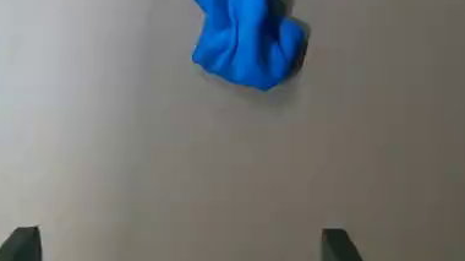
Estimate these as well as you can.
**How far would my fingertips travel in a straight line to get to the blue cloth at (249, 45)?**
375 mm

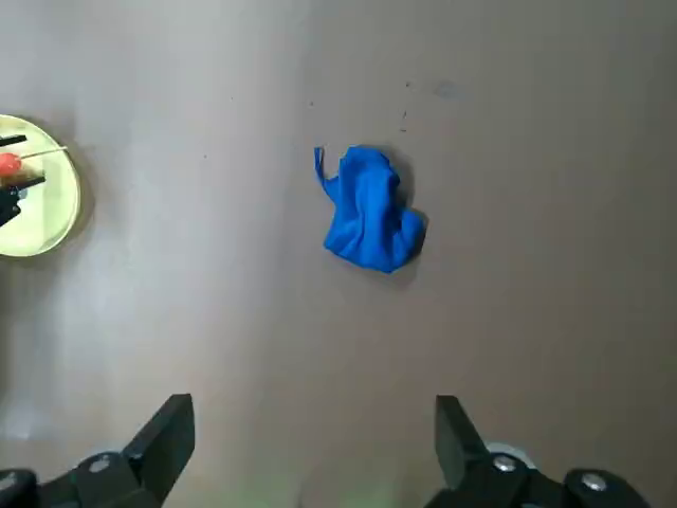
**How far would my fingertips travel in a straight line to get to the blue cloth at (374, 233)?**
366 mm

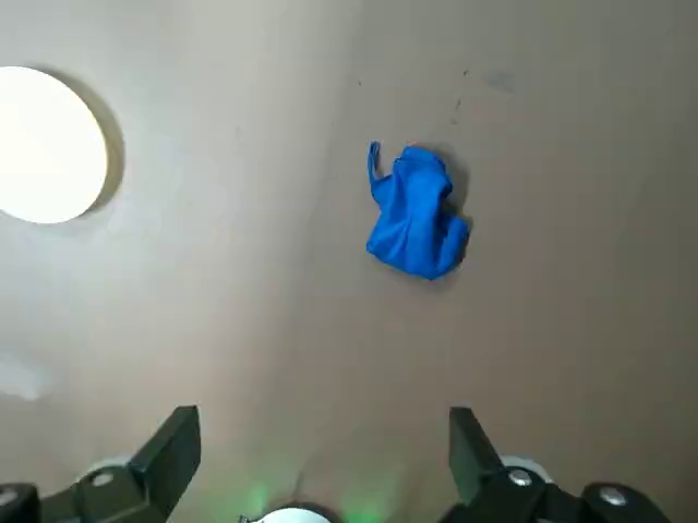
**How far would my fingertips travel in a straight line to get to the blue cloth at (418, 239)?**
367 mm

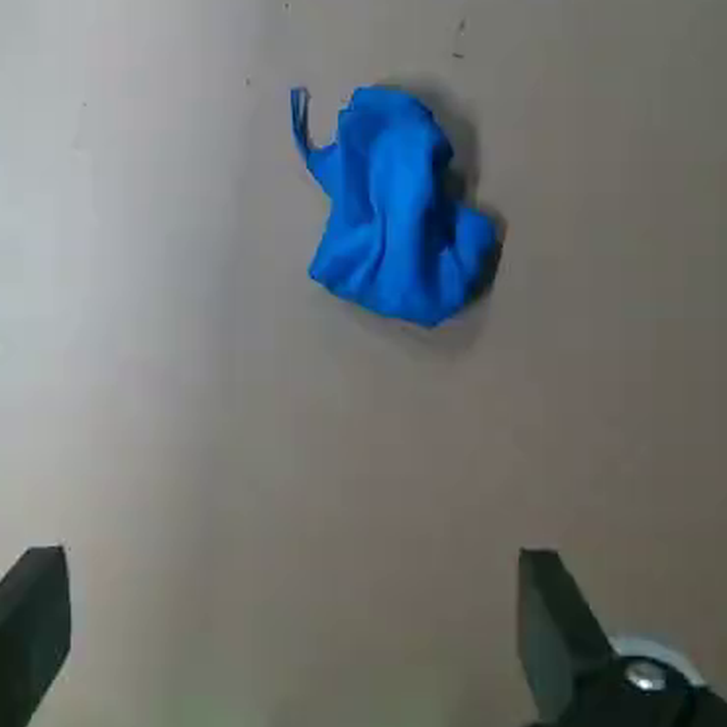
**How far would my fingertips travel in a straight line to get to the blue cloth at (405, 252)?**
356 mm

